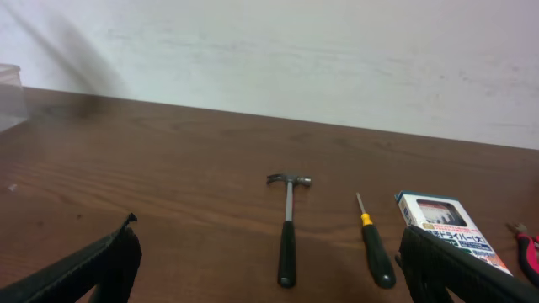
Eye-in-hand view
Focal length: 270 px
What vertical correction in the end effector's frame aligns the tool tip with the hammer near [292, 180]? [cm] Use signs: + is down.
14.0

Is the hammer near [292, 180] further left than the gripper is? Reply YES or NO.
NO.

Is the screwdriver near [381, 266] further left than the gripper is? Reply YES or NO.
NO.

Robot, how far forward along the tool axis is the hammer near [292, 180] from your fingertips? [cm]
28.2

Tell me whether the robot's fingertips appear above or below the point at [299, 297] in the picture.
Above.

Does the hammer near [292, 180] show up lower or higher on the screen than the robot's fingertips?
Higher.

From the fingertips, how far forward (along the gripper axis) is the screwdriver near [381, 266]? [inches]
5.3

